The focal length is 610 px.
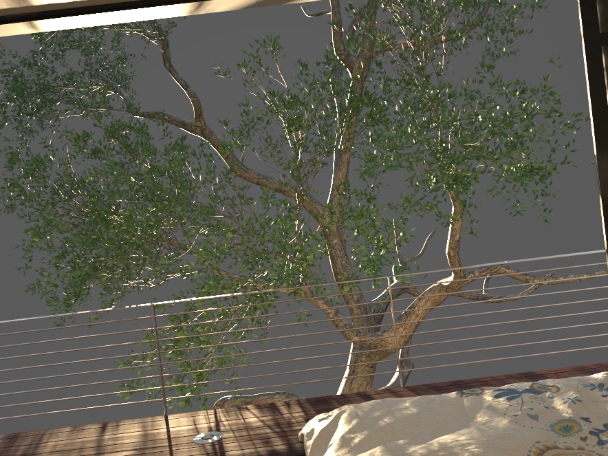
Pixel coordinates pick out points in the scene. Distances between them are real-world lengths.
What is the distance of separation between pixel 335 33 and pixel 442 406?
31.5 ft

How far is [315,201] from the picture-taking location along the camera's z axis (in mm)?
12283

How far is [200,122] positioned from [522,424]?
10039mm

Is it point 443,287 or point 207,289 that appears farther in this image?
point 443,287

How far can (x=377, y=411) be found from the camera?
2161 millimetres

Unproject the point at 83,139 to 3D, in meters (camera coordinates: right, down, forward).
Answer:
(-3.27, -1.33, 9.18)

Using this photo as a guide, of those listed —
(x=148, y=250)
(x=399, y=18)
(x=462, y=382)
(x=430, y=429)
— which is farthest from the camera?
(x=148, y=250)

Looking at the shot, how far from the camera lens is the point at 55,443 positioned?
4022mm

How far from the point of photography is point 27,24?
11.6 ft

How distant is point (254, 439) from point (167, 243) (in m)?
6.69

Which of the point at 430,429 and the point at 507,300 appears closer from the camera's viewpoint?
the point at 430,429

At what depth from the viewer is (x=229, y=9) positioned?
3854 mm

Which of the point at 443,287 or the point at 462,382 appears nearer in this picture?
the point at 462,382

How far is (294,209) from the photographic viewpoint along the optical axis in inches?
292

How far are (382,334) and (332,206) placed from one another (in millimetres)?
4509

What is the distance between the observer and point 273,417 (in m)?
3.94

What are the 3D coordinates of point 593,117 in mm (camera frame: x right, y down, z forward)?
(1505, -574, 3068)

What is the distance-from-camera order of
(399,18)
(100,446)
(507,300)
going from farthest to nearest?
(507,300), (399,18), (100,446)

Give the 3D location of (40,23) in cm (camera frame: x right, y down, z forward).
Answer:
(-152, -118, 355)

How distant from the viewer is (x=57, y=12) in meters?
3.17

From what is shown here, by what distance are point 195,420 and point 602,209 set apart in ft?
9.27

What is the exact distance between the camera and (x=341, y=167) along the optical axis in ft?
40.2

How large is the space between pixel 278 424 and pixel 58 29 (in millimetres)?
2846
